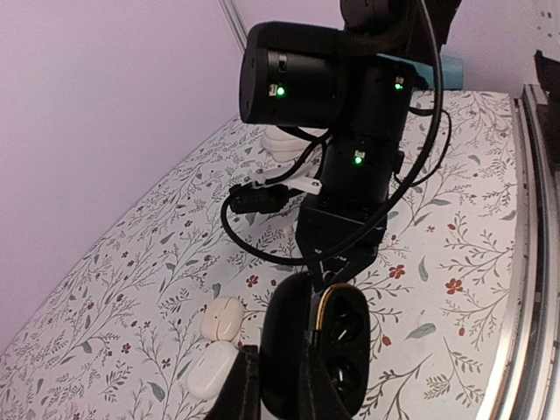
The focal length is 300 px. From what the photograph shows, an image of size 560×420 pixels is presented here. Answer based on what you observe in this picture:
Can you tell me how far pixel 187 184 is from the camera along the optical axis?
61.4 centimetres

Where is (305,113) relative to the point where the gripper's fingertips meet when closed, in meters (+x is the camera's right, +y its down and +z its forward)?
(0.017, -0.109, 0.083)

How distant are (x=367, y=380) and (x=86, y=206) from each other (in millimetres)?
649

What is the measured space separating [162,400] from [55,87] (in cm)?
59.5

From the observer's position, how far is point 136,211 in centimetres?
61.6

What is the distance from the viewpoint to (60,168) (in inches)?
19.83

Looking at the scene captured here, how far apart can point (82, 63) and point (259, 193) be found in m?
0.548

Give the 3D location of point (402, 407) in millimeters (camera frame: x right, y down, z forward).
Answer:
(100, 161, 188)

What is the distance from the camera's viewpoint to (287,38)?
157 millimetres

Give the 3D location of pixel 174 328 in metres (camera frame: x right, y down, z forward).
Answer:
(-0.127, 0.151, 0.333)

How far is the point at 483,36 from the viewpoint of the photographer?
0.458m

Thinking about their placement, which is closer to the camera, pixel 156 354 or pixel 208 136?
pixel 156 354

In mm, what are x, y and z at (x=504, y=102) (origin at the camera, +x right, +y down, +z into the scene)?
(438, -200, 438)

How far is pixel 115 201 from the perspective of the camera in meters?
0.614

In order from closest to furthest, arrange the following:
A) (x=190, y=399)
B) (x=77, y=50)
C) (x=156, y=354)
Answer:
(x=190, y=399) < (x=156, y=354) < (x=77, y=50)

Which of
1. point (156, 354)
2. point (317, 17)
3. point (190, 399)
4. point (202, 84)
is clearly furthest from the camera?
point (202, 84)

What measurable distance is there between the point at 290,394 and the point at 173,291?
1.147 feet

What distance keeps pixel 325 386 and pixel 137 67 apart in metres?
0.728

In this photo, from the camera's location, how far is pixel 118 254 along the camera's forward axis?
1.668 feet

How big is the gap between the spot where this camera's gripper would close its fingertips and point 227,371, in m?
0.196

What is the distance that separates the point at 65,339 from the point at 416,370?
508 millimetres

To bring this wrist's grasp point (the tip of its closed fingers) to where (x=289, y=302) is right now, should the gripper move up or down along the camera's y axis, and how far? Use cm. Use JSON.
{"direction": "up", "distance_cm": 2.1}

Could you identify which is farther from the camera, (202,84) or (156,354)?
(202,84)

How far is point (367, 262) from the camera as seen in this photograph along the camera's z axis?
0.733ft

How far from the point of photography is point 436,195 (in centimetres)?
34.5

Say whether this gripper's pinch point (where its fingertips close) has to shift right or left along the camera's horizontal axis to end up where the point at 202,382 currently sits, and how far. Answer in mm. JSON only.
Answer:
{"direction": "left", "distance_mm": 71}

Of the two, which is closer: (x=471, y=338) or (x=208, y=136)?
(x=471, y=338)
